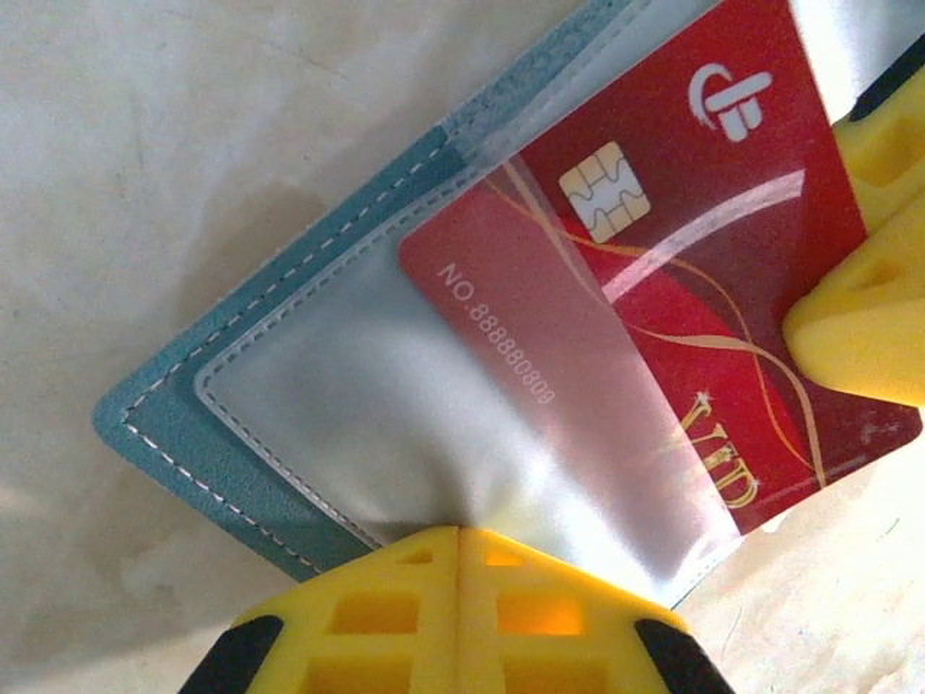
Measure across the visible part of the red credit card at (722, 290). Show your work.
Real size ~ 5.5 cm
Edges: (536, 426), (851, 196)
Size in the image = sqrt((851 - 536)**2 + (426 - 196)**2) = 390 px
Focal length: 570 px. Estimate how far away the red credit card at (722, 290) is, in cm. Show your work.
Depth = focal length * real size / size in the image = 570 * 5.5 / 390 = 8.0 cm
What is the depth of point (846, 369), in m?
0.083
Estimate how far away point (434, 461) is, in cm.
8.7
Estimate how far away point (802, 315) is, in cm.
8.4
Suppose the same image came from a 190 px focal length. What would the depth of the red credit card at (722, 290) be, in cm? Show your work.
Depth = focal length * real size / size in the image = 190 * 5.5 / 390 = 2.7 cm
